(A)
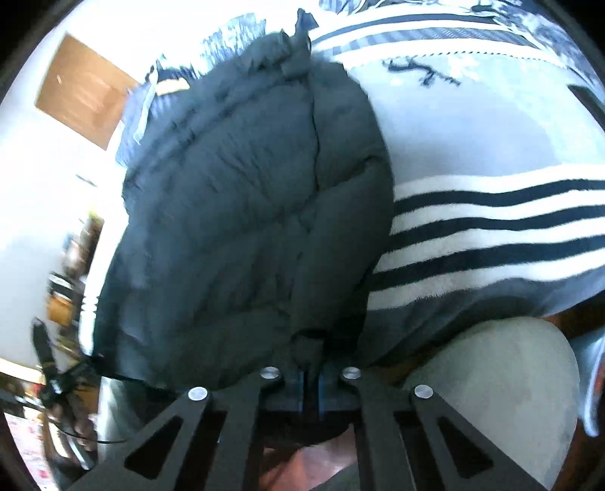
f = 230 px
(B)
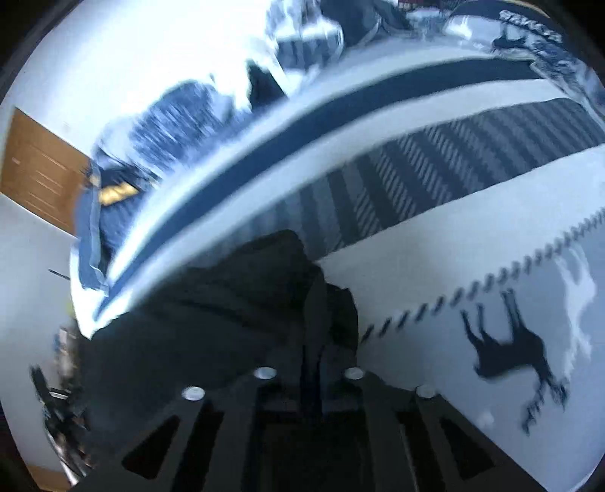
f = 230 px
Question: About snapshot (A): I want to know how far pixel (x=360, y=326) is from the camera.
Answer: Approximately 12.7 cm

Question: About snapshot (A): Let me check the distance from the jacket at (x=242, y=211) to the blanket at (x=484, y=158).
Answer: Approximately 19.1 cm

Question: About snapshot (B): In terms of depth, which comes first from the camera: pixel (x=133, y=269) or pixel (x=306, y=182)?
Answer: Pixel (x=306, y=182)

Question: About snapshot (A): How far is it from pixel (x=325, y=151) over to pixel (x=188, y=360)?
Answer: Approximately 19.4 cm

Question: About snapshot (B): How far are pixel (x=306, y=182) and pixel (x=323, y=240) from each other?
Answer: Approximately 8.4 cm

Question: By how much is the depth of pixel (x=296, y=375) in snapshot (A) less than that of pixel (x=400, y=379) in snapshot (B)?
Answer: 5.7 cm

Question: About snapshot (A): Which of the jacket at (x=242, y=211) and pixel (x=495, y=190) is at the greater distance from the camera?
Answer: The jacket at (x=242, y=211)

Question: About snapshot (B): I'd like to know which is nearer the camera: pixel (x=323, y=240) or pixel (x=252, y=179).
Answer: Pixel (x=323, y=240)

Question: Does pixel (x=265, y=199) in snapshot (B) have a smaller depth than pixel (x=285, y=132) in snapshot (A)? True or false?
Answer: False

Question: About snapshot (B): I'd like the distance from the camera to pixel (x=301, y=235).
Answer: Approximately 22.9 cm

